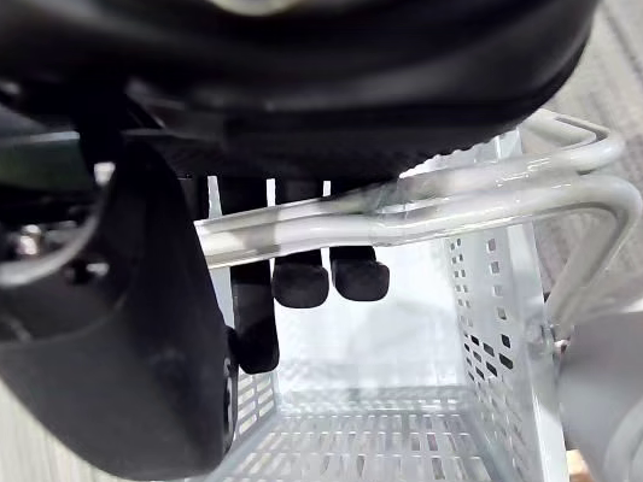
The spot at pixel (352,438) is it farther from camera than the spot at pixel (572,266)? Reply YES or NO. YES
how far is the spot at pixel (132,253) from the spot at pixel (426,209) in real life 63 mm
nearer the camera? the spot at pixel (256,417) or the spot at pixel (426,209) the spot at pixel (426,209)
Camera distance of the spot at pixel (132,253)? 50 mm
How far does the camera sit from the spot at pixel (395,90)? 53 mm
